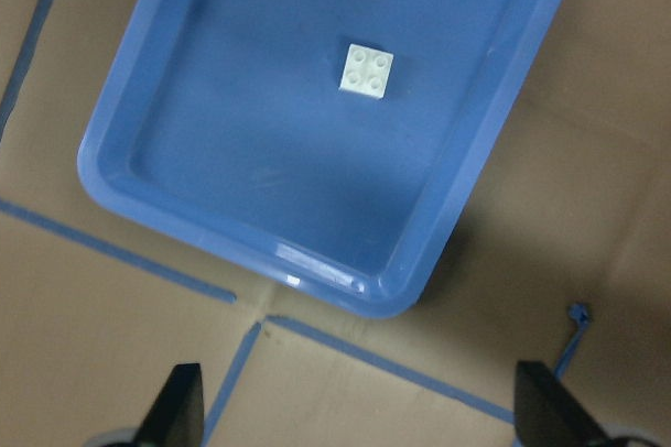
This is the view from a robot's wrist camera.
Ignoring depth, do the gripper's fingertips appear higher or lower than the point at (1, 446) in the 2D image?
higher
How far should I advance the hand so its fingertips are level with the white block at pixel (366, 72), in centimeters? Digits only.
22.0
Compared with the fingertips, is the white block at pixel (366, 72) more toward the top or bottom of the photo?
top
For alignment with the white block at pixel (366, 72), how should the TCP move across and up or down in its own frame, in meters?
right 0.018 and up 0.114
